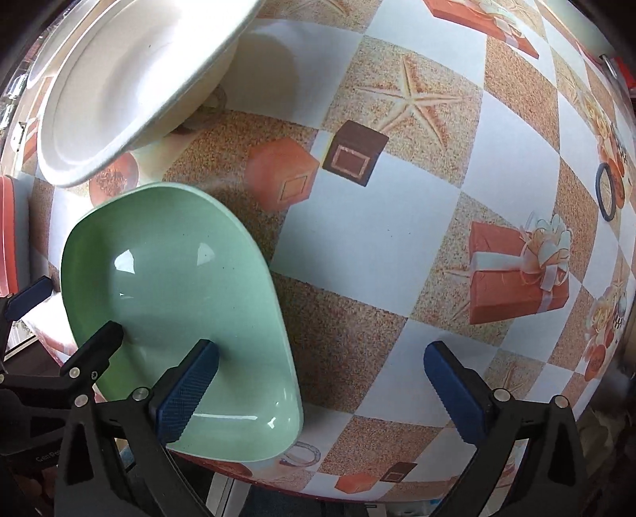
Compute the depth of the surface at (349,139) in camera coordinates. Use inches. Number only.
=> 3.6
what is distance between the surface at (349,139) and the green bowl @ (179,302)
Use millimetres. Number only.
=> 109
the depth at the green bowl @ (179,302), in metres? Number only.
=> 0.107
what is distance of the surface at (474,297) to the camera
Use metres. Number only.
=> 0.103
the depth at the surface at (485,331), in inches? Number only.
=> 4.2
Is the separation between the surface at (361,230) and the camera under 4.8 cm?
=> no
